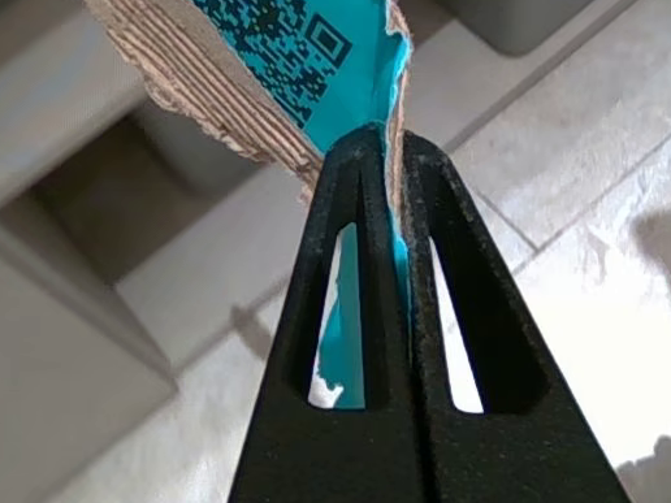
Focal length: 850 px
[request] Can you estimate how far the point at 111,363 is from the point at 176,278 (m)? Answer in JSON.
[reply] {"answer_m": 0.186}
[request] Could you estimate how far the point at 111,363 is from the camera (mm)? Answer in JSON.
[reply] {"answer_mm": 690}
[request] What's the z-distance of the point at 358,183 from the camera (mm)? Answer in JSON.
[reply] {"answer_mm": 115}
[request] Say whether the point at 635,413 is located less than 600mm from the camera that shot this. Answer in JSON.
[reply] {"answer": false}
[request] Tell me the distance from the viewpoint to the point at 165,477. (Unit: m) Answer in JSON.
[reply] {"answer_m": 0.840}
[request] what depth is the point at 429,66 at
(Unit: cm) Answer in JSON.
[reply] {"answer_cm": 92.4}
